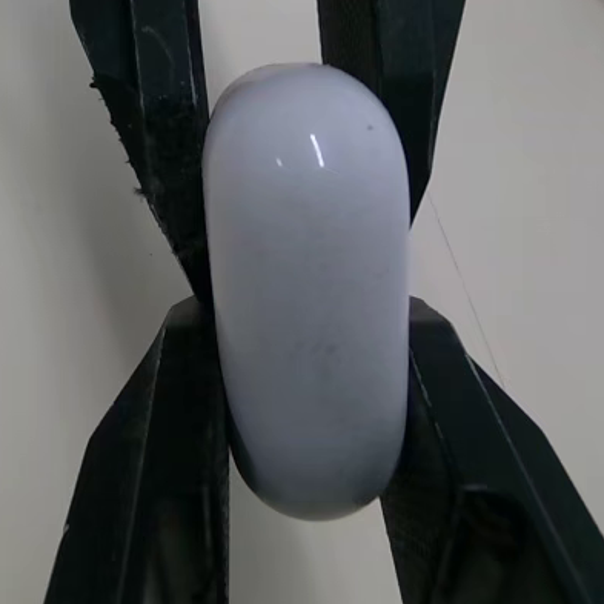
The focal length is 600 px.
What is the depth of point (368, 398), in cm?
6.2
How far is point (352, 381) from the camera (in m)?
0.061
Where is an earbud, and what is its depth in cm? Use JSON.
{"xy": [305, 160], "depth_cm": 5.7}
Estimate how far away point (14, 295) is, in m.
0.175
